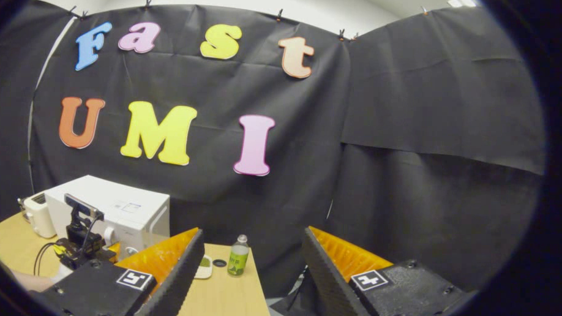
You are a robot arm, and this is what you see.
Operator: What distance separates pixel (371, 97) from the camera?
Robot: 842 mm, roughly.
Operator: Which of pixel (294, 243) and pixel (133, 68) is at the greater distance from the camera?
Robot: Pixel (294, 243) is further away.
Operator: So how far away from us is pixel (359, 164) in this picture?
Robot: Depth: 905 mm.
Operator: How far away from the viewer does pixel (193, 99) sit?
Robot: Approximately 816 mm.
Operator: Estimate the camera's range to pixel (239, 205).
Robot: Roughly 920 mm from the viewpoint.
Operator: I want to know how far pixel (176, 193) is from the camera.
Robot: Its depth is about 829 mm.
